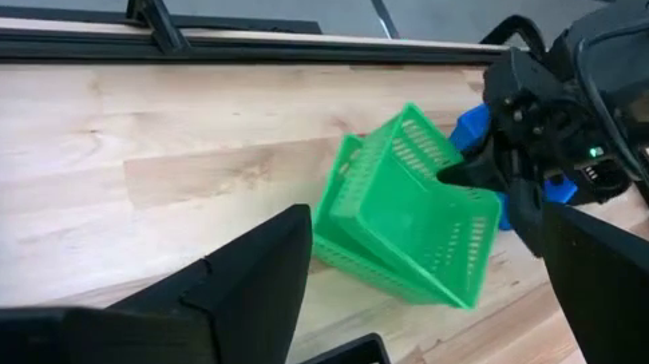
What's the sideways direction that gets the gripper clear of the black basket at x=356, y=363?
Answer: right
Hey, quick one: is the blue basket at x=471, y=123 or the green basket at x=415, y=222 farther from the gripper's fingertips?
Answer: blue basket
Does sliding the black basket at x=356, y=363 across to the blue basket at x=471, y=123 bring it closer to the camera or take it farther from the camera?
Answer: farther
